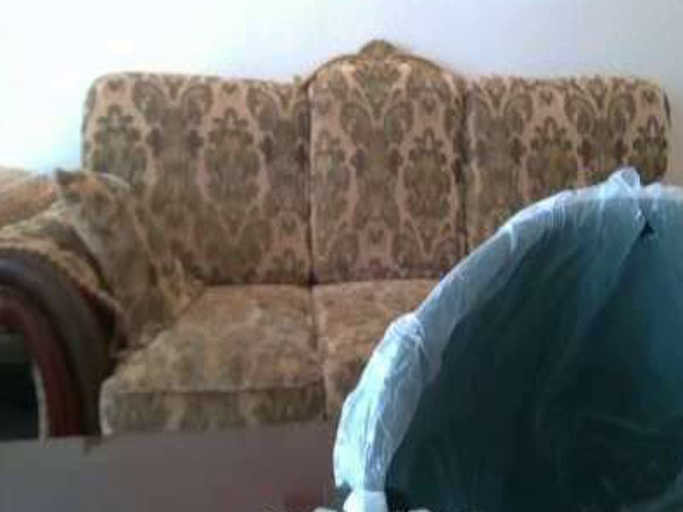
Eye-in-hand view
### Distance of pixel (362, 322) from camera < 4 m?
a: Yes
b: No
a

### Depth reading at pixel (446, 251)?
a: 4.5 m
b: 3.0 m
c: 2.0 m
c

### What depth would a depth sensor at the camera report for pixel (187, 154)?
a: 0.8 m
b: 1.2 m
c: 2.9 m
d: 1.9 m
d

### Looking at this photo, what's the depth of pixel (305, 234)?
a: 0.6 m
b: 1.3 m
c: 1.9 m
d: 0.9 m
c

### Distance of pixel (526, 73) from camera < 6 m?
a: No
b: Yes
b

